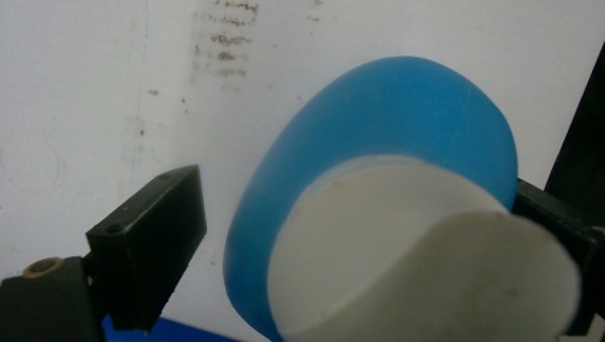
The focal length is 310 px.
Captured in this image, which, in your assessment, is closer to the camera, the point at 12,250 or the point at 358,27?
the point at 358,27

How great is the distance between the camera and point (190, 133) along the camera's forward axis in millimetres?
231

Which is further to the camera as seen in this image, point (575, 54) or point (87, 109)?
point (87, 109)

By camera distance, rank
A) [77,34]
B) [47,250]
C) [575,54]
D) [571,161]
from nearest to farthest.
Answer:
[575,54] → [77,34] → [47,250] → [571,161]

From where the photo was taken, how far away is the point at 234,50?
0.217 metres

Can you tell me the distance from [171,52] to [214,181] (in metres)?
0.099

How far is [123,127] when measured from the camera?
23.5 centimetres

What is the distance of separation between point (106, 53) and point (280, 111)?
0.446 feet

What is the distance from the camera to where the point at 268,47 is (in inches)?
8.46

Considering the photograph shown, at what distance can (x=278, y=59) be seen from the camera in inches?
8.50

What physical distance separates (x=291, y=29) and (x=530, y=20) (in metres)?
0.155

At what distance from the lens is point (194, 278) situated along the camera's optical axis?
25.2 cm

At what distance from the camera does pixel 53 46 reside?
0.750 feet

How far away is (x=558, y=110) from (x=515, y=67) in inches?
1.63

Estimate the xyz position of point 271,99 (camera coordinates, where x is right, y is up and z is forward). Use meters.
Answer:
(-0.022, 0.052, 0.221)

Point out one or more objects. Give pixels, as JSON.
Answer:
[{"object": "white cap", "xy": [428, 250]}, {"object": "bottle", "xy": [400, 134]}]

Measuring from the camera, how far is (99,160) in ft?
0.793

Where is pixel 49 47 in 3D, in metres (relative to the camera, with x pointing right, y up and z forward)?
(-0.189, 0.092, 0.229)
